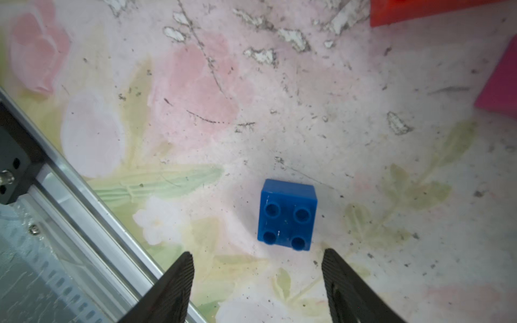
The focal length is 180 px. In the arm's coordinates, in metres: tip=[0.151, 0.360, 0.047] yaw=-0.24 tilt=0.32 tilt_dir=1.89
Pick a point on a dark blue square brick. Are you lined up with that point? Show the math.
Dark blue square brick: at (287, 215)
Going straight down, the gripper lands at: (260, 246)
Gap right in the image ≈ 0.015 m
Gap up in the image ≈ 0.019 m
Image right, in the arm's axes = (cos(yaw), sin(yaw)) = (cos(-0.24), sin(-0.24)) = (0.971, -0.238)
Image up, in the arm's axes = (-sin(yaw), cos(yaw)) = (0.238, 0.971)
Move = gap right × image right + gap up × image up = 0.015 × (0.971, -0.238) + 0.019 × (0.238, 0.971) = (0.019, 0.015) m
New position = tip + move = (0.151, 0.360) + (0.019, 0.015) = (0.170, 0.375) m
Distance to move = √(0.019² + 0.015²) = 0.024 m
Lined up (within 0.02 m)? 0.024 ≥ 0.02, so no
